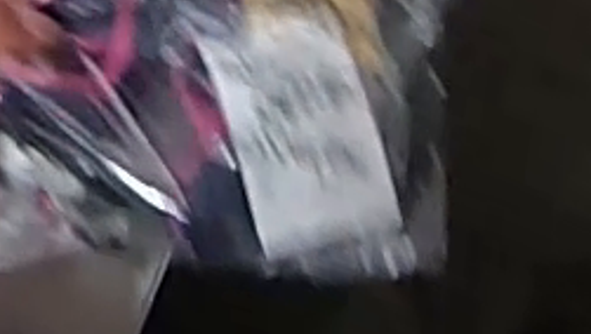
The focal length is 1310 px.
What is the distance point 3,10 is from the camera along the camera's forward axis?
0.491m

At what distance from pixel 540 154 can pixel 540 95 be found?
66 mm

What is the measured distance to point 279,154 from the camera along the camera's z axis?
443mm

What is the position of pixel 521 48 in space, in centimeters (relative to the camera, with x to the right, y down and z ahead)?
(26.6, -14.0, 153.4)

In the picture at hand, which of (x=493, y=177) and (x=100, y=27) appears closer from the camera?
(x=100, y=27)

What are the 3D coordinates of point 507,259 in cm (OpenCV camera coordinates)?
(23.2, 10.2, 144.2)

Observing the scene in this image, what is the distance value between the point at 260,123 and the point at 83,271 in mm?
316

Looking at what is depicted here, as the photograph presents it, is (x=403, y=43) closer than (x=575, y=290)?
Yes

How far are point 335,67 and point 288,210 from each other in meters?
0.054

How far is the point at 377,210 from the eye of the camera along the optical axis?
45.2cm

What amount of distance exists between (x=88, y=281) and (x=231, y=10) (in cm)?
30.9

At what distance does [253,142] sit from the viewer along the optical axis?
0.443m

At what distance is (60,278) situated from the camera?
0.740 m

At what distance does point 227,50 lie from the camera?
0.453 meters

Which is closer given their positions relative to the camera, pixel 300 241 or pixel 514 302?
pixel 300 241

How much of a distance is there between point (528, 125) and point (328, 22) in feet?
3.464

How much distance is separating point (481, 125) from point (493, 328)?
10.66 inches

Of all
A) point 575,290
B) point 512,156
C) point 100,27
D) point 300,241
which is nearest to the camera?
point 300,241

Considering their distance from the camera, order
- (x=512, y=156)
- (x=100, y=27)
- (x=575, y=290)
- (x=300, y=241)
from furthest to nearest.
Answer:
(x=512, y=156) > (x=575, y=290) > (x=100, y=27) > (x=300, y=241)

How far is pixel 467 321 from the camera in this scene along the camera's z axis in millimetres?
1428

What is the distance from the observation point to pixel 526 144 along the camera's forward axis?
1497 mm

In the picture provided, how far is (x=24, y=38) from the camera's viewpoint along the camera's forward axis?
493 millimetres

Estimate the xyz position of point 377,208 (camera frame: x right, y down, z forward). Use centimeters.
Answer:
(2.8, 1.4, 45.2)
